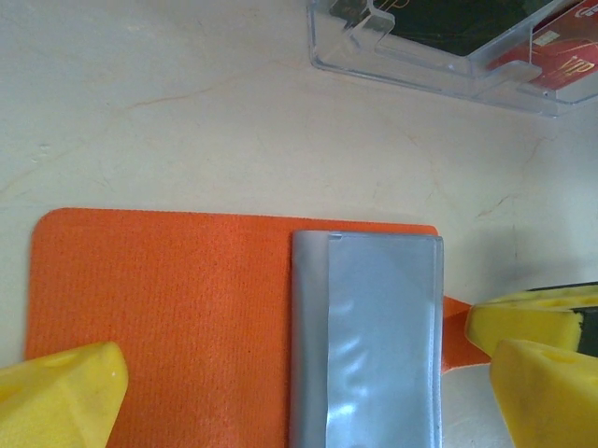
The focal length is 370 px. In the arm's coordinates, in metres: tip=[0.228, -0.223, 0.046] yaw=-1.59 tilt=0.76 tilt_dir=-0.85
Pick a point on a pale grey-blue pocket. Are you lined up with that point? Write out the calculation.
Pale grey-blue pocket: at (374, 345)
Spot straight below the gripper: (252, 335)
Gap right in the picture ≈ 0.043 m
Gap up in the picture ≈ -0.008 m
Picture right, in the arm's axes = (cos(yaw), sin(yaw)) = (cos(-1.59), sin(-1.59)) = (-0.019, -1.000)
Picture up, in the arm's axes = (-sin(yaw), cos(yaw)) = (1.000, -0.019)
Move = gap right × picture right + gap up × picture up = 0.043 × (-0.019, -1.000) + (-0.008) × (1.000, -0.019) = (-0.009, -0.043) m
New position = tip + move = (0.228, -0.223) + (-0.009, -0.043) = (0.219, -0.266) m
Distance to move = √((-0.009)² + (-0.043)²) = 0.044 m
Lined up (within 0.02 m)? 0.044 ≥ 0.02, so no
